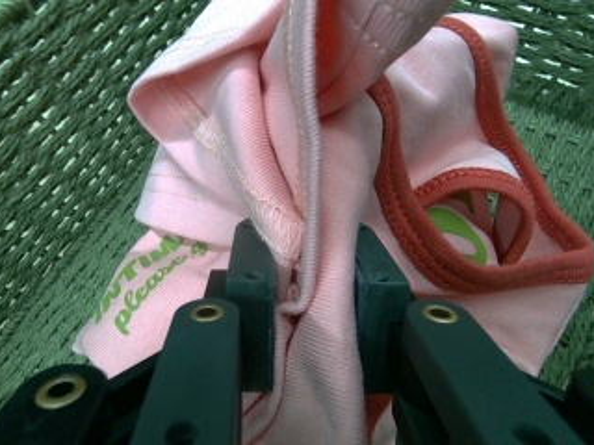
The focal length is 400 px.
pink shirt (x, y): x=307, y=139
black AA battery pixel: not visible
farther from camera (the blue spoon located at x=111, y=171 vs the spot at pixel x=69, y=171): not in this picture
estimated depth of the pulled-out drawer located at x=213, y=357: no pulled-out drawer in view
